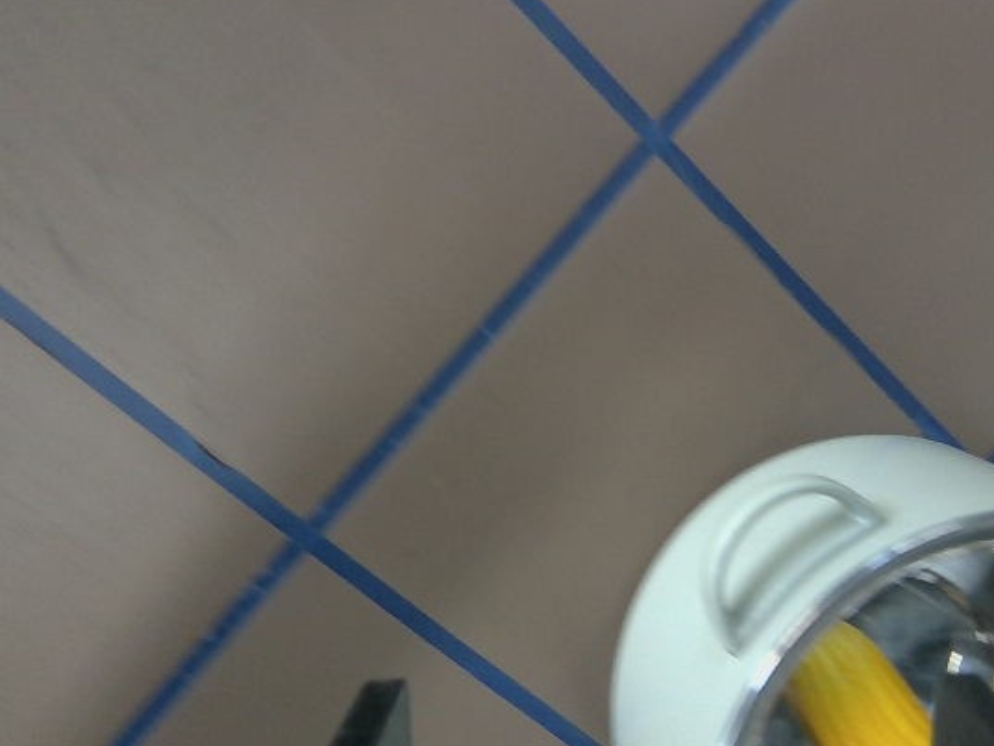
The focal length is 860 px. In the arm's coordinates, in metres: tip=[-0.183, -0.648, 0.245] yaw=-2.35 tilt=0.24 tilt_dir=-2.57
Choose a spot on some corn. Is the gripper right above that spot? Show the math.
Corn: at (857, 706)
Spot straight below the gripper: (500, 435)
Offset right in the image ≈ 0.134 m
Offset up in the image ≈ -0.104 m
Image right, in the arm's axes = (cos(yaw), sin(yaw)) = (cos(-2.35), sin(-2.35)) = (-0.703, -0.711)
Image up, in the arm's axes = (-sin(yaw), cos(yaw)) = (0.711, -0.703)
Move = offset right * image right + offset up * image up = 0.134 * (-0.703, -0.711) + (-0.104) * (0.711, -0.703) = (-0.168, -0.022) m
Target = tip + move = (-0.183, -0.648) + (-0.168, -0.022) = (-0.351, -0.670) m
Length of the move = sqrt((-0.168)^2 + (-0.022)^2) = 0.169 m
Lined up (within 0.02 m)? 0.169 >= 0.02, so no
